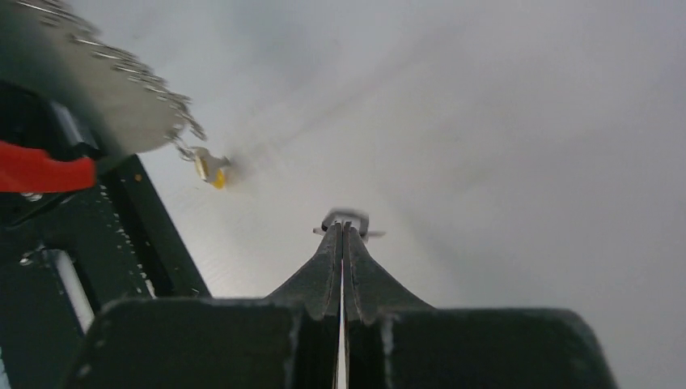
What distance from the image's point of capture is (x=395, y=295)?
0.260 ft

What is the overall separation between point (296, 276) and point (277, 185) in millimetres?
203

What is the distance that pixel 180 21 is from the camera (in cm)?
34.2

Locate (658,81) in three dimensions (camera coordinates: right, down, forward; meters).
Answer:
(0.265, -0.096, 0.293)

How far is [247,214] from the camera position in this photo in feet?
0.93

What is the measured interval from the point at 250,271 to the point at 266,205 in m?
0.05

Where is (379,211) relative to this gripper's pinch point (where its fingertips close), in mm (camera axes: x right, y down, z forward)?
(28, -3, 128)

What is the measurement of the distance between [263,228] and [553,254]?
0.735 feet

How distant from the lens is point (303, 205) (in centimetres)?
28.2

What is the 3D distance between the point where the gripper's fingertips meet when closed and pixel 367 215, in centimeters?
12.9

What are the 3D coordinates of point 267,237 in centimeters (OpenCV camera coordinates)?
(-6.2, 3.4, 27.7)

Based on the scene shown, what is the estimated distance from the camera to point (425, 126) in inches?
11.59

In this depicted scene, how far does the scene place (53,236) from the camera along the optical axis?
285 millimetres

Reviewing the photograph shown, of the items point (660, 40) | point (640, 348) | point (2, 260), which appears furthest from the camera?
point (660, 40)

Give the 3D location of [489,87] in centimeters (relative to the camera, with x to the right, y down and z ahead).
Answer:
(12.5, -9.3, 30.1)

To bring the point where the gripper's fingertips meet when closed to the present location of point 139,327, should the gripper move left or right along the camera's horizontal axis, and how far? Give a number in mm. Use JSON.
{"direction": "left", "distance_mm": 17}

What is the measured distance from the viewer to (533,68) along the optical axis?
0.995 ft

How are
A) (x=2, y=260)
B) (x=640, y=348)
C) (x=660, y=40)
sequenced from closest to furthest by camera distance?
(x=640, y=348), (x=2, y=260), (x=660, y=40)

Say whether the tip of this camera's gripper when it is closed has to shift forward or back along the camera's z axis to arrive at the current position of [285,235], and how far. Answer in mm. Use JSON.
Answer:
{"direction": "forward", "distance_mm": 127}

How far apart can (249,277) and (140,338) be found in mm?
251

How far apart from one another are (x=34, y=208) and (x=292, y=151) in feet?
0.72

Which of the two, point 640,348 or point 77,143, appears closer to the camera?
point 640,348

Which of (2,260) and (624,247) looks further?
(2,260)

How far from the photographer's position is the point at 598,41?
30.6 centimetres

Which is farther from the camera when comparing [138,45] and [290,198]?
[138,45]

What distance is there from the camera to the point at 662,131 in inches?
11.06

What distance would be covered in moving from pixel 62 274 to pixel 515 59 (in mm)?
421
